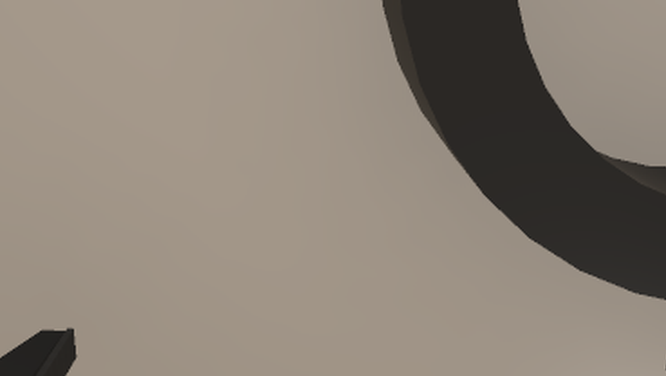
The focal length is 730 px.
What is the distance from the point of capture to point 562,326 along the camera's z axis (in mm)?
136

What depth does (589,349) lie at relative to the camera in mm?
138

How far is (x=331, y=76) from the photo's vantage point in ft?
0.398

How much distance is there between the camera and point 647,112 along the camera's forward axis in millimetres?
125

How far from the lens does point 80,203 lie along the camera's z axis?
0.126 m

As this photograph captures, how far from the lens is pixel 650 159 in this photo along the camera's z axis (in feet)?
0.419
